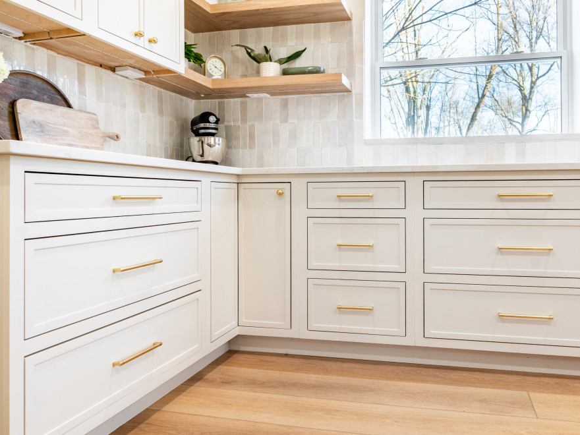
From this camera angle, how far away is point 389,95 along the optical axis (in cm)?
305

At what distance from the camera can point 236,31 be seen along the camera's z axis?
3.11 meters

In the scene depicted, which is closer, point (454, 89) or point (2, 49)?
point (2, 49)

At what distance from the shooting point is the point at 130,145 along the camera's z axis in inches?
97.4

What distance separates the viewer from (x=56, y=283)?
4.28 feet

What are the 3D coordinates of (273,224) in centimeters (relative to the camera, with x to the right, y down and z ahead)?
(-8, 3, 243)

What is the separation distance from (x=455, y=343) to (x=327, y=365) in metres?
0.57

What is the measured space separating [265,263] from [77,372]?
3.84ft

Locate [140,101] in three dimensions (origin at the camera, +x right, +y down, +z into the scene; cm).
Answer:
(-75, -58, 255)

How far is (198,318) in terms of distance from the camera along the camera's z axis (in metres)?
2.07

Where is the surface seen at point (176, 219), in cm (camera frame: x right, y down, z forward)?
(-42, 1, 190)

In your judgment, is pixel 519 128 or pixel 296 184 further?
pixel 519 128

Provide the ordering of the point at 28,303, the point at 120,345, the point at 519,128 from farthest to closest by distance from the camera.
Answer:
1. the point at 519,128
2. the point at 120,345
3. the point at 28,303

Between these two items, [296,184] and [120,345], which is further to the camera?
[296,184]

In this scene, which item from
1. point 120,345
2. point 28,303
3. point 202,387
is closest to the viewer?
point 28,303

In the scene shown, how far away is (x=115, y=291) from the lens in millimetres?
1541

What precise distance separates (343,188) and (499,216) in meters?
0.68

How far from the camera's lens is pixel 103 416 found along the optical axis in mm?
1494

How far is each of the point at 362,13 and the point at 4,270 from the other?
2.42m

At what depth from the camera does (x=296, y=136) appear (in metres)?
3.01

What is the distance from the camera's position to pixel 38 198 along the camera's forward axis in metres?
1.25

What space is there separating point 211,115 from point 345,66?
814mm

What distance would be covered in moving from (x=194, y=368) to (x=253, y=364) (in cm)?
28
